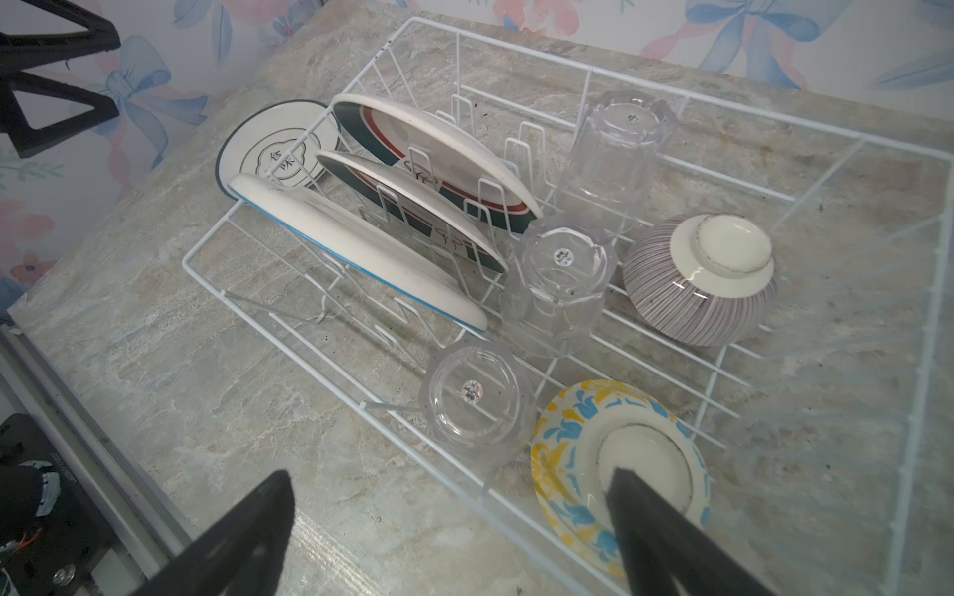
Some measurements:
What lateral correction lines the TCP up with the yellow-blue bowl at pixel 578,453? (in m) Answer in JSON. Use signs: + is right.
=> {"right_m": 0.083}
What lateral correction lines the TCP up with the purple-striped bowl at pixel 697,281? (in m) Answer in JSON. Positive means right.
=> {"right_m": 0.183}
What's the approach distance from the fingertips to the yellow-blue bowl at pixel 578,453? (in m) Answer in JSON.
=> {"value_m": 0.086}
